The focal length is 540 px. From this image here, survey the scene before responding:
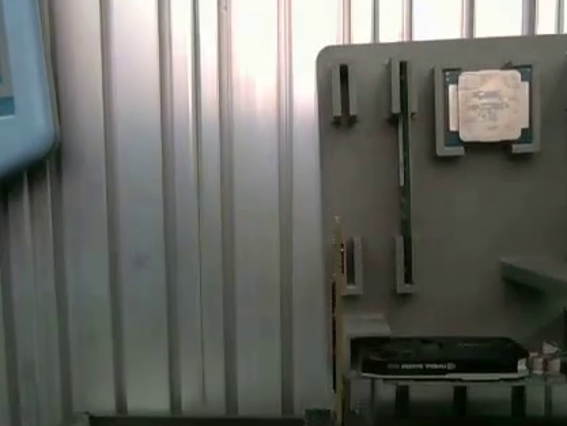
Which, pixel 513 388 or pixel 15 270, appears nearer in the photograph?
pixel 513 388

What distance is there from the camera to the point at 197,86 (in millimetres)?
364

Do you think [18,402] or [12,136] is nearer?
[12,136]

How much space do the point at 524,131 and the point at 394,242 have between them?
0.104 m

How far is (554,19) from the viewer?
13.54 inches

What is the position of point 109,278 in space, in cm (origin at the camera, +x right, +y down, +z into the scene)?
(-11.9, 4.5, 36.6)

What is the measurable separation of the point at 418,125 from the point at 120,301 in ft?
0.752

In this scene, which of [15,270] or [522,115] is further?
[15,270]

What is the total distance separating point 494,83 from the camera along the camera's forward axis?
32.6 cm

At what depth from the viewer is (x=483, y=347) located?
0.288 meters

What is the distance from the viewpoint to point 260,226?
35.8cm

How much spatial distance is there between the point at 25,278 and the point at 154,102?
0.492ft

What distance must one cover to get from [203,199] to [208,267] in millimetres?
46

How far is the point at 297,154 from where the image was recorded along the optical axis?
1.167 ft

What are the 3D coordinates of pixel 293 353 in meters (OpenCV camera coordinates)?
(0.006, 0.095, 0.358)

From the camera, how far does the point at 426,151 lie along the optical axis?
34.0 cm

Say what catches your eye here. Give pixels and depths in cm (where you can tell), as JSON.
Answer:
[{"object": "dark expansion card", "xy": [439, 358], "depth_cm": 27.4}, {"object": "silver processor chip", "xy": [483, 106], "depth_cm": 32.6}, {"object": "held ram", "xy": [340, 320]}, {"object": "tray", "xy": [467, 238], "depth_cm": 33.9}]

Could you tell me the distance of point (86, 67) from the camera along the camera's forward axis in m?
0.369
